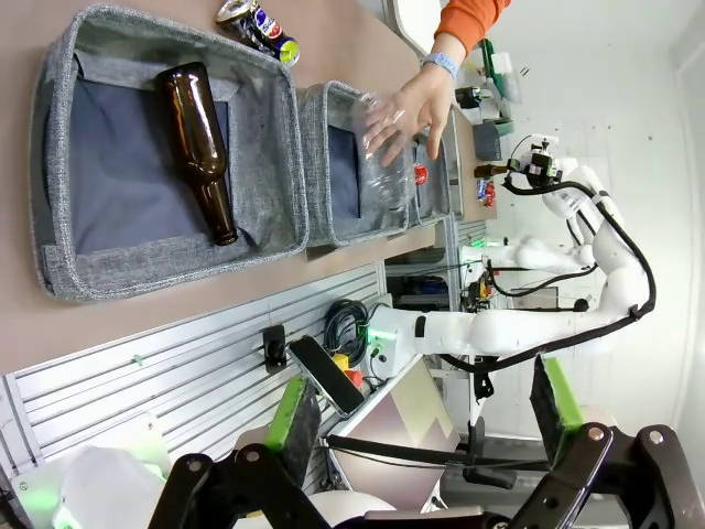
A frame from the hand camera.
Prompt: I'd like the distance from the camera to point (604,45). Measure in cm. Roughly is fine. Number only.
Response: 245

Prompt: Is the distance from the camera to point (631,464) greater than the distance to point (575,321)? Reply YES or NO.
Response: NO

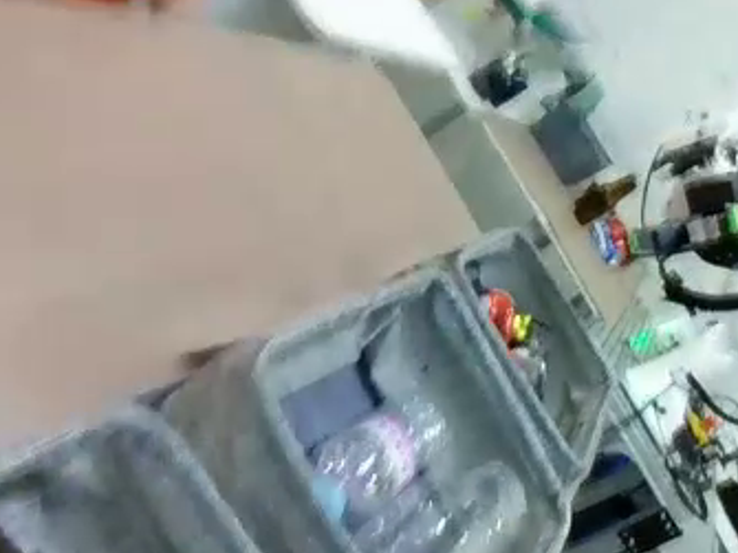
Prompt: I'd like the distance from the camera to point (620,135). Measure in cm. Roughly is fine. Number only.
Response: 324

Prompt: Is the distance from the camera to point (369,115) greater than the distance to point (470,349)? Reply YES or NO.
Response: YES

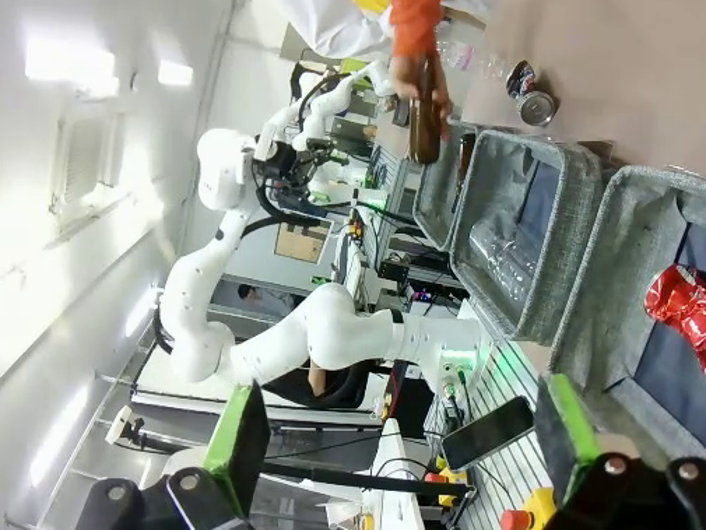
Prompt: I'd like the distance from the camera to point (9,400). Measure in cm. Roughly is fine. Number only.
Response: 247

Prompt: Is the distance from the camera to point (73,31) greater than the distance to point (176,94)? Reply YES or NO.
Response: NO

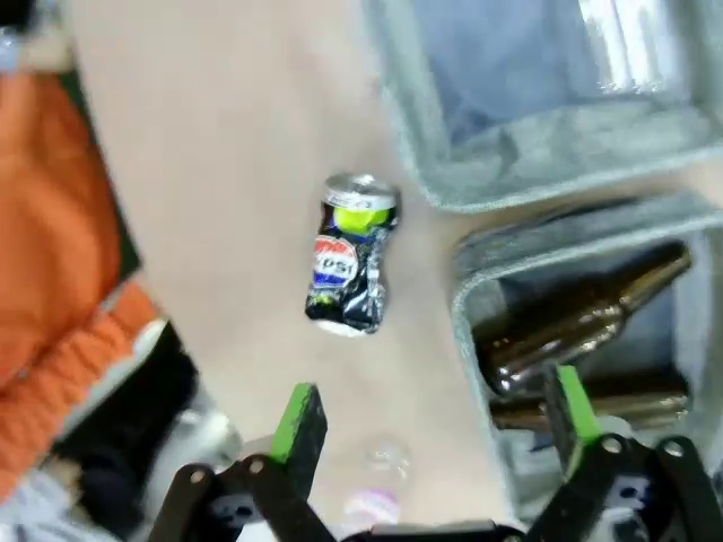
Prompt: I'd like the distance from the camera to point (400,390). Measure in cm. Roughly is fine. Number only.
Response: 40

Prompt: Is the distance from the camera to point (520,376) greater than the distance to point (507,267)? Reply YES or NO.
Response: YES

